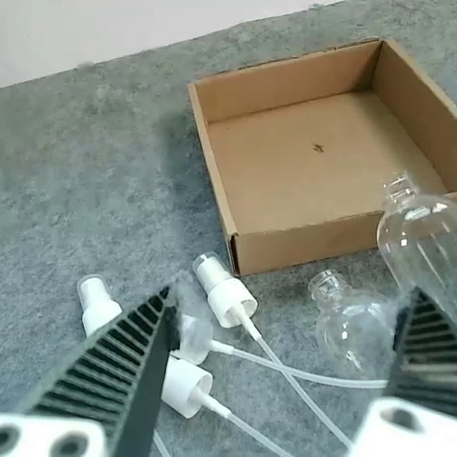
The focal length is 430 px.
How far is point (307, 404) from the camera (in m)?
0.205
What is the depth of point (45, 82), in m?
0.423
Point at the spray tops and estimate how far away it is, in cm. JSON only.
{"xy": [225, 296], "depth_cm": 22.6}
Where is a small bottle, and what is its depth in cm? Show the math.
Location: (350, 323)
Edges: (341, 375), (354, 288)
Apparent size = sqrt((354 - 341)^2 + (375 - 288)^2) = 88 px
True size: about 4.9 cm
Distance = focal length * true size / apparent size = 430 * 4.9 / 88 = 23.9 cm
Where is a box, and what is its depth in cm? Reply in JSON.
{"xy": [342, 235], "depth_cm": 23.3}
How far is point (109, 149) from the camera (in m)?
0.344
